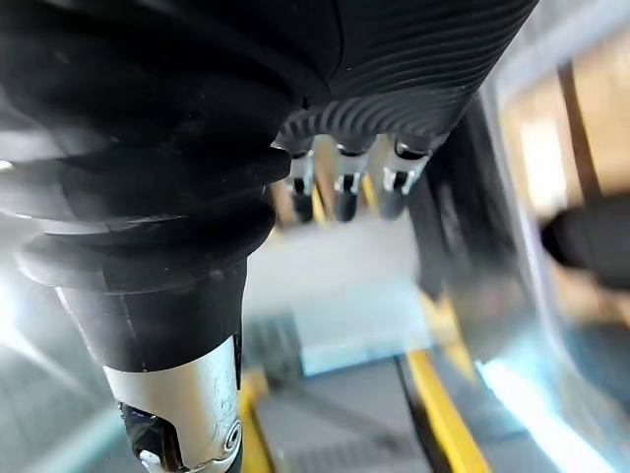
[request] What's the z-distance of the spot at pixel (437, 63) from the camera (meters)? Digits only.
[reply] 0.065
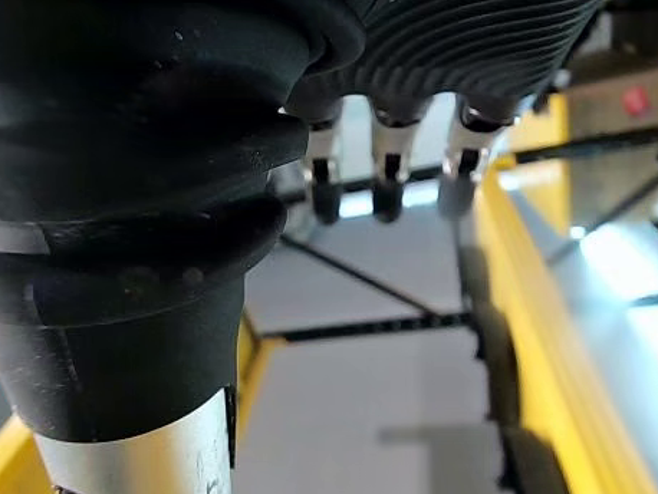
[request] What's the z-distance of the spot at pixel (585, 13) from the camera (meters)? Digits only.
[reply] 0.078
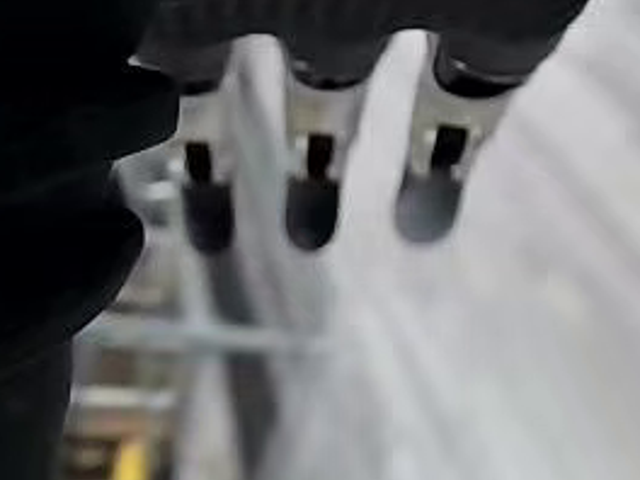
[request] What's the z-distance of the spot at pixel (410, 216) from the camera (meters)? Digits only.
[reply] 0.166
